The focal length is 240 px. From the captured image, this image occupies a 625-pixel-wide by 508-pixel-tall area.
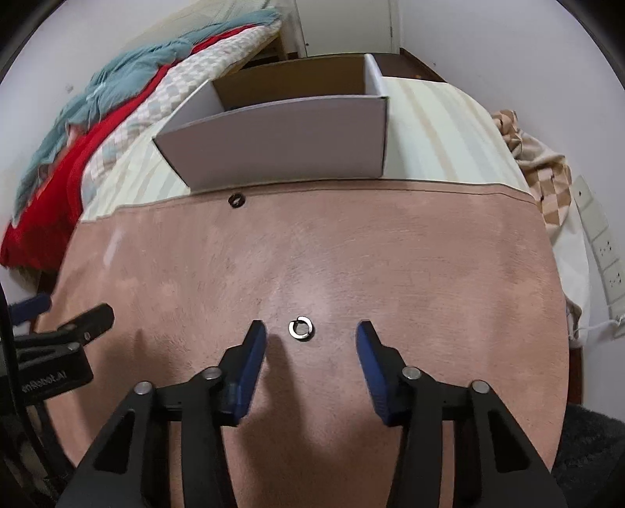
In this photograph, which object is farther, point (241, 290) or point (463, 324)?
point (241, 290)

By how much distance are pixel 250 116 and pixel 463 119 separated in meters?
0.233

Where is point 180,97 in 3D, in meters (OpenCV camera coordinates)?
(-0.319, -0.410, 0.416)

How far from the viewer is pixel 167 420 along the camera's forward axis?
60 millimetres

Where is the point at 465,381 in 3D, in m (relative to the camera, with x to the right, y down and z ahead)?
(0.085, 0.064, 0.101)

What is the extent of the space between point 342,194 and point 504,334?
14.6cm

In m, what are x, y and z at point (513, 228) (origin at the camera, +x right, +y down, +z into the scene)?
(0.156, -0.028, 0.135)

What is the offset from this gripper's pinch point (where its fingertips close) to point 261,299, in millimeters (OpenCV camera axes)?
(-31, -16, 13)

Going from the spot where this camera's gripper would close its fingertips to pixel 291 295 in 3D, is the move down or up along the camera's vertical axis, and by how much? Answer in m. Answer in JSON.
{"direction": "up", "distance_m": 0.019}

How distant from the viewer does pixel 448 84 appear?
0.236 meters

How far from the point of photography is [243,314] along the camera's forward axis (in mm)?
140

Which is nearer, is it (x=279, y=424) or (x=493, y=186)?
(x=279, y=424)

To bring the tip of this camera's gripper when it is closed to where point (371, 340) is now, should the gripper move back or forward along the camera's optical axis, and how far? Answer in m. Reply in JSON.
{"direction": "back", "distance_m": 0.033}

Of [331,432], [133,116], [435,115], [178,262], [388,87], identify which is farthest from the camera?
[133,116]

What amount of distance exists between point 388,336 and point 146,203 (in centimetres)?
25.8

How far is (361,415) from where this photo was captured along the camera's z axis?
0.105m

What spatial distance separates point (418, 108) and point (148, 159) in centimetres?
35.5

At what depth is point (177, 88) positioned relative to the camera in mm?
421

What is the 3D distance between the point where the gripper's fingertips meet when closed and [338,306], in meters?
0.020

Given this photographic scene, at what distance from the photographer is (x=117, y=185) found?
0.248 meters

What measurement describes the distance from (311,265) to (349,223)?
0.125ft

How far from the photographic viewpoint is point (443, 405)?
60 millimetres

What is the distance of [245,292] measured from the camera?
0.146 m

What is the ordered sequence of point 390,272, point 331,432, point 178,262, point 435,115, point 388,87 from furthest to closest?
point 388,87 > point 435,115 > point 178,262 > point 390,272 > point 331,432

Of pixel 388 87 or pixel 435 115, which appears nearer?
pixel 435 115

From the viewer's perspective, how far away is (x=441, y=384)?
7.0cm

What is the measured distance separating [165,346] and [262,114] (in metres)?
0.168
